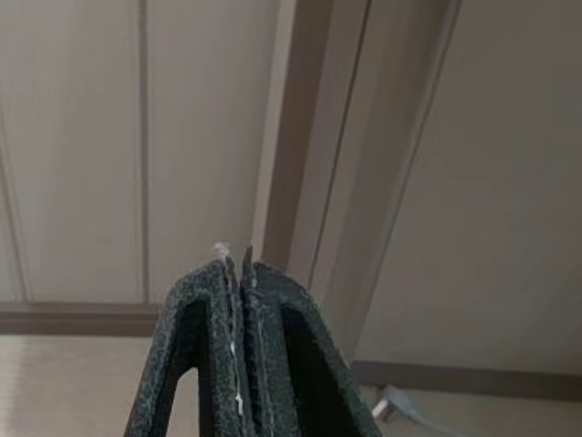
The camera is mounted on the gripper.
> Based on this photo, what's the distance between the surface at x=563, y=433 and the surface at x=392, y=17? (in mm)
The surface at x=392, y=17 lies at a distance from the surface at x=563, y=433 of about 478 mm.
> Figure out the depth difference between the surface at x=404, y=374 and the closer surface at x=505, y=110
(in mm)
The distance from the camera to the surface at x=404, y=374 exceeds that to the surface at x=505, y=110 by 232 mm.
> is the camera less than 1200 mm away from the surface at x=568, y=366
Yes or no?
Yes.
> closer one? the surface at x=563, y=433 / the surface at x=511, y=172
Depth-wise, of the surface at x=563, y=433 and the surface at x=511, y=172, the nearer is the surface at x=511, y=172.
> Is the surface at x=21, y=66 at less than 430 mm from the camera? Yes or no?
No.
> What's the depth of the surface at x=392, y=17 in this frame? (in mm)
In camera coordinates, the surface at x=392, y=17 has a depth of 620 mm.
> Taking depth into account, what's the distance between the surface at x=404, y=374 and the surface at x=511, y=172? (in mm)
The 3D distance between the surface at x=404, y=374 and the surface at x=511, y=172 comes to 273 mm.
